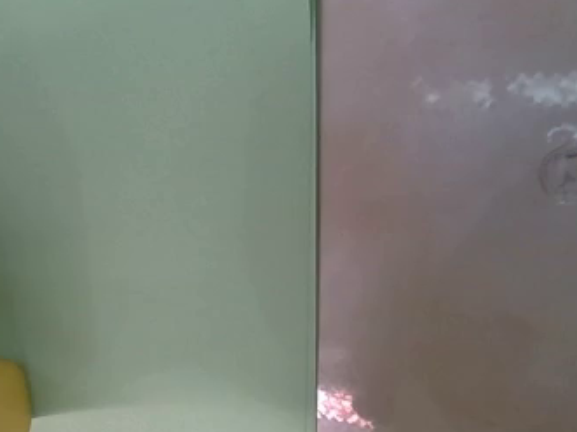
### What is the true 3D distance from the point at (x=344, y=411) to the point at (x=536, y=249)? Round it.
0.04 metres.

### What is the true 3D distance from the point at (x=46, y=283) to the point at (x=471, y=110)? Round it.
0.09 metres.

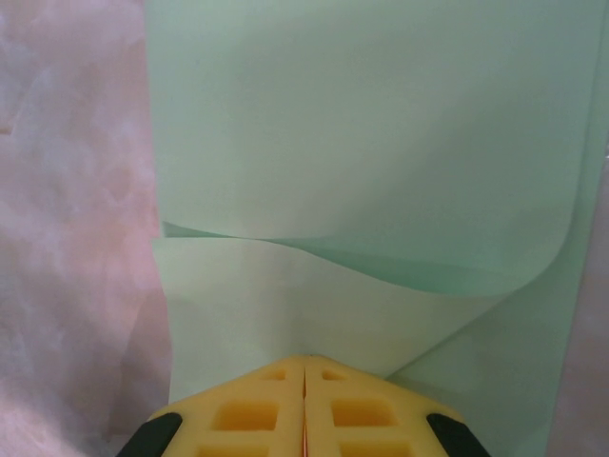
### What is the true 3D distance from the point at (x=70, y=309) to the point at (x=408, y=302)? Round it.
0.12 metres.

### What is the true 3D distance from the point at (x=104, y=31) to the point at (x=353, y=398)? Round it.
0.11 metres.

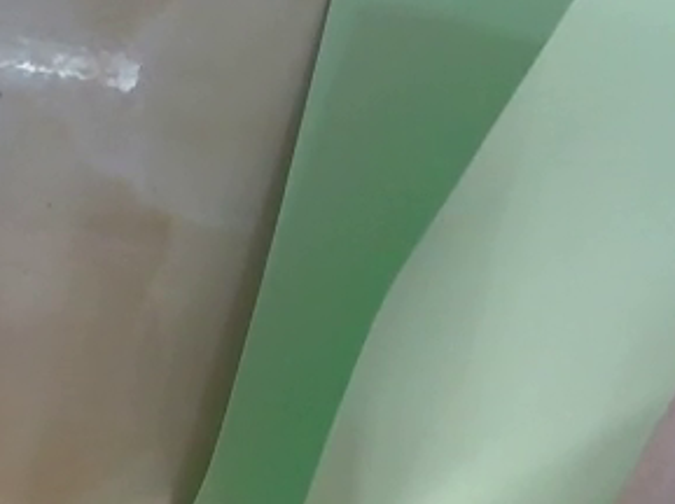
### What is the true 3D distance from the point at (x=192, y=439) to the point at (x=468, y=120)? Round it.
0.05 metres.

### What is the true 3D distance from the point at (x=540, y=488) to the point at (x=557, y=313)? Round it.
0.03 metres.

